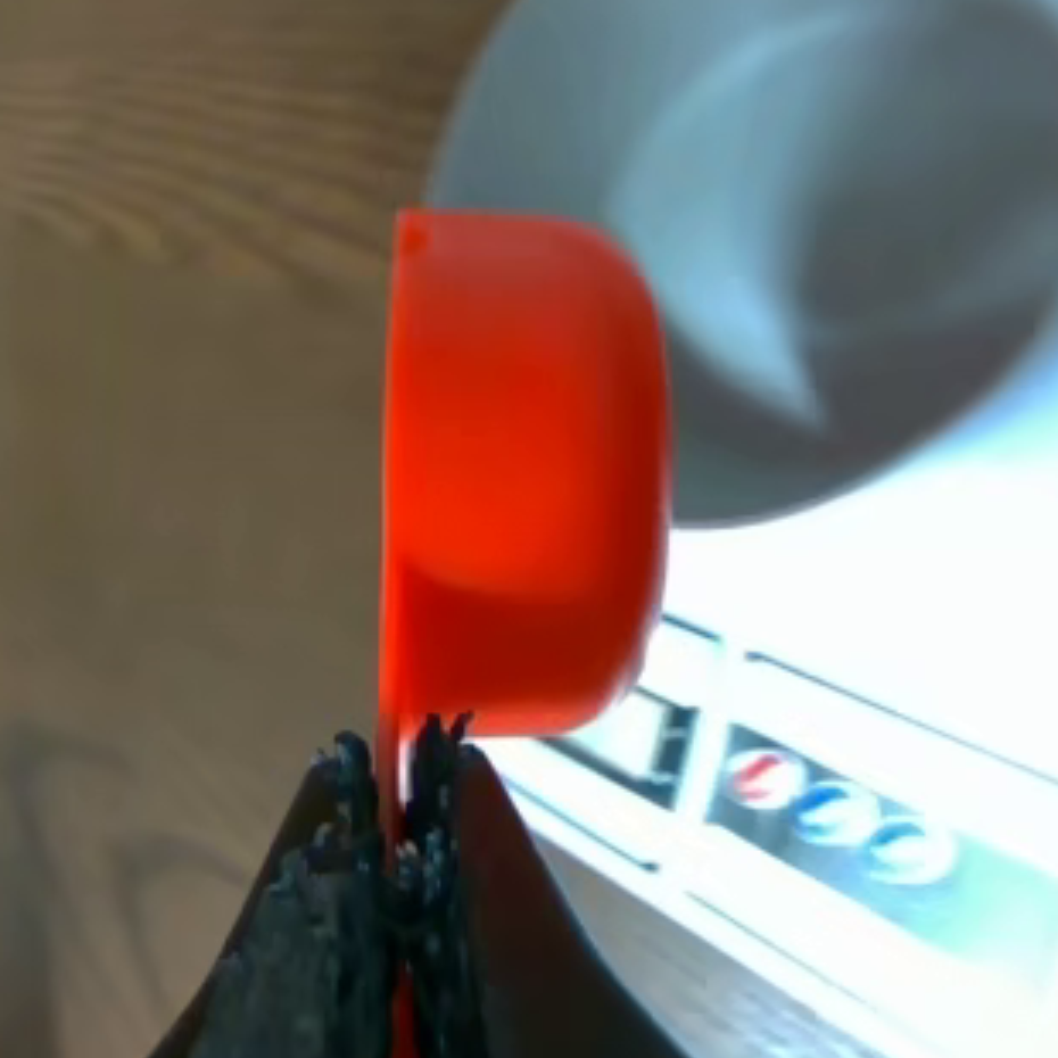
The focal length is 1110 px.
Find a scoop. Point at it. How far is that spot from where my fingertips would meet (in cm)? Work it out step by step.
Where the fingertips would meet: at (366, 855), depth ≈ 9.5 cm
Scoop: at (527, 366), depth ≈ 10.6 cm
Forward = object depth - fingertip depth = 10.6 - 9.5 = 1.1 cm
Right of the fingertips ≈ 1.5 cm
Down from the fingertips ≈ -4.3 cm
Total distance = √(forward² + right² + down²) = √(1.1² + 1.5² + (-4.3)²) = 4.7 cm
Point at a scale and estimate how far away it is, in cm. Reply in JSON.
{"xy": [882, 776], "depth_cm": 20.7}
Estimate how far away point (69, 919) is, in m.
0.412
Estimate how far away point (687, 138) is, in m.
0.234
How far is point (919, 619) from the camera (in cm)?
20.4
